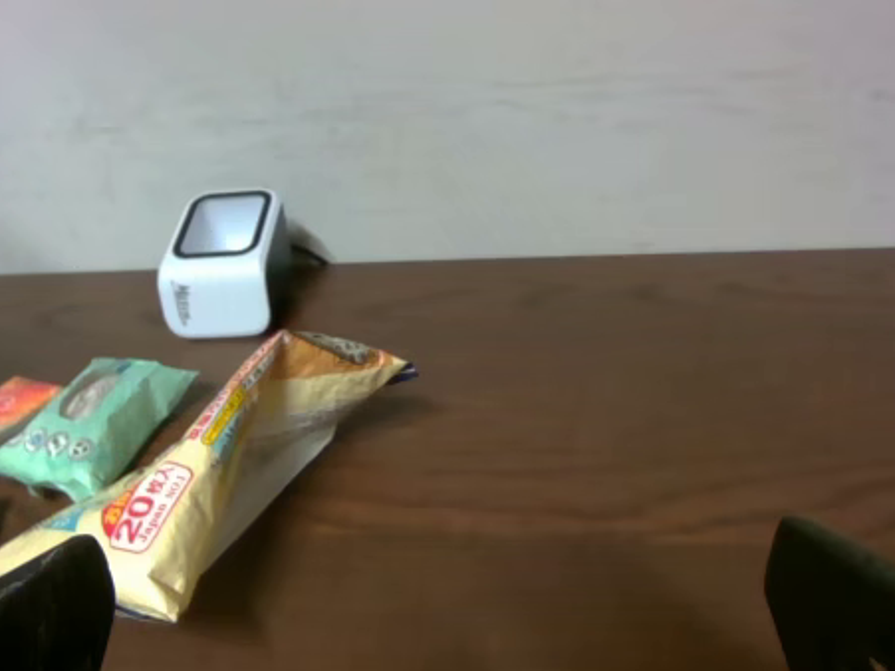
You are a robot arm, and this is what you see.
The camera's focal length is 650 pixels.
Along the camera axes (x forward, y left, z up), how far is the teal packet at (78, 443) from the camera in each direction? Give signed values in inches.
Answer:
(14.2, 7.7, -2.0)
